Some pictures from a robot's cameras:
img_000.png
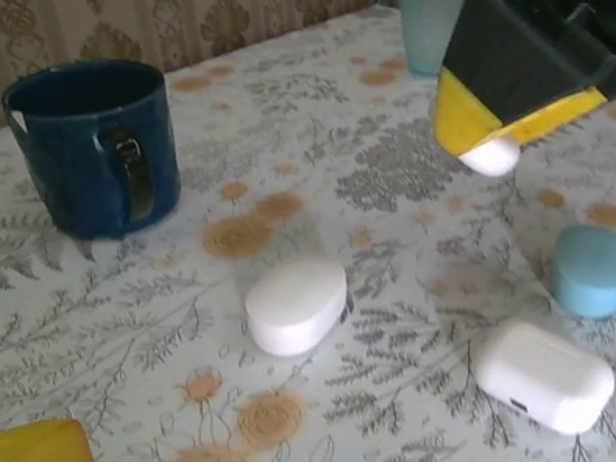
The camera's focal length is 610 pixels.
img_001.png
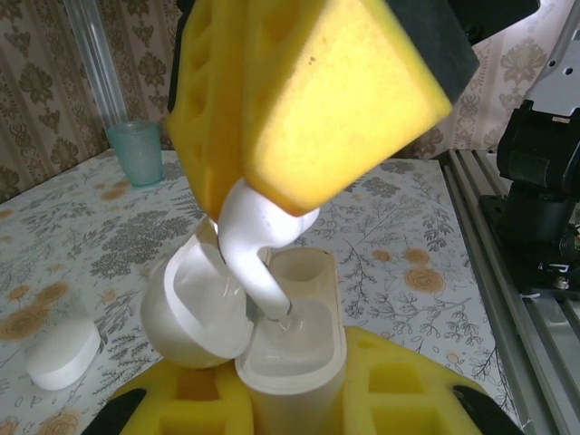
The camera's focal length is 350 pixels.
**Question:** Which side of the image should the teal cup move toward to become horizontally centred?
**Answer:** right

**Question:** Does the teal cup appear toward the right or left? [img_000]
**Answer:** right

